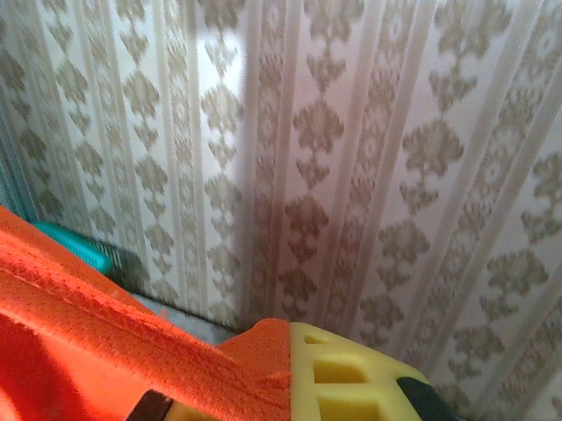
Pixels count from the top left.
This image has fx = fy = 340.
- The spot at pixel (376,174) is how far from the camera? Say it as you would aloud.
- forty-four centimetres
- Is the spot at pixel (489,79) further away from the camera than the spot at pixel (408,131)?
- no
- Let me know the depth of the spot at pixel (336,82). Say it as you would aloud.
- forty-one centimetres
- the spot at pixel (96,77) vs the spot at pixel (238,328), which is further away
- the spot at pixel (238,328)
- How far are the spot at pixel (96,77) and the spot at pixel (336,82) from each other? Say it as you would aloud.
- thirty-nine centimetres
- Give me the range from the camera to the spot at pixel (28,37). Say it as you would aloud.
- fifty-five centimetres
